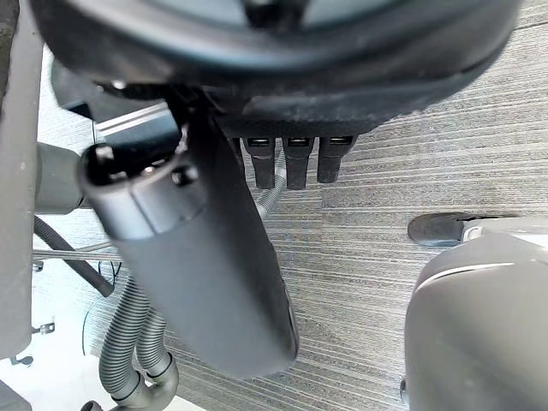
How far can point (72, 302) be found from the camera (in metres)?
1.139

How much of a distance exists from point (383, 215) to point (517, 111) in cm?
32.4

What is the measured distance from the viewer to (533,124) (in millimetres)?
489

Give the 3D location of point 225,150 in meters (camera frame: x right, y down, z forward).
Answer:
(-0.013, -0.014, 0.063)

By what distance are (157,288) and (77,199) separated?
361mm

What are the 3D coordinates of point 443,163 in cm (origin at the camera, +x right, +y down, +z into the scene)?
(35.8, -9.7, 55.3)

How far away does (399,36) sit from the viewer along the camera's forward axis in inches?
1.64

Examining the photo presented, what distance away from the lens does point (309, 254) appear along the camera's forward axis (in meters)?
0.688

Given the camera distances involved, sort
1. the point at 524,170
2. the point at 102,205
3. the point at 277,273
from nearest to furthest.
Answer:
the point at 102,205, the point at 277,273, the point at 524,170

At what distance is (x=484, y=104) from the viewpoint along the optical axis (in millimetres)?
525

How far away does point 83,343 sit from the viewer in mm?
1080

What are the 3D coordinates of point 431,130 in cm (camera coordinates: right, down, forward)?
(33.7, -17.0, 56.5)

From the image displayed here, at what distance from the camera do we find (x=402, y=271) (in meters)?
0.587

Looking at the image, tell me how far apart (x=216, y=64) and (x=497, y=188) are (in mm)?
651

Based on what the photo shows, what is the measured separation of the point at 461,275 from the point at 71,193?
414mm

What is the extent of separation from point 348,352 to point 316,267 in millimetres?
219

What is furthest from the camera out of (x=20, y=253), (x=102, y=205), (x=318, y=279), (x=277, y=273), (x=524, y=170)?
(x=318, y=279)

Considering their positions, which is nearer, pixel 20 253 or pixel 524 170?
pixel 20 253

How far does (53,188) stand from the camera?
304mm

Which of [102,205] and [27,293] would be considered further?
[27,293]

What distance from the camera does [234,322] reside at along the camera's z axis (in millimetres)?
70

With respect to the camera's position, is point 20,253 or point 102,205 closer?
point 102,205

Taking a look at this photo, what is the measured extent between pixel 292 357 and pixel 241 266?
50 millimetres
